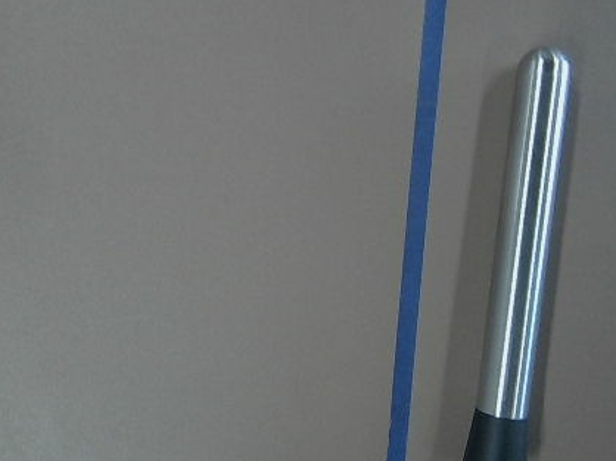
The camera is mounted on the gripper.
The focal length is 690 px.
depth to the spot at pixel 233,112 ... 33.2 cm
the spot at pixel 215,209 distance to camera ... 33.5 cm
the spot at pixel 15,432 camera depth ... 34.2 cm
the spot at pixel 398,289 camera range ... 34.0 cm
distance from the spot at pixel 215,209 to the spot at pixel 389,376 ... 12.0 cm
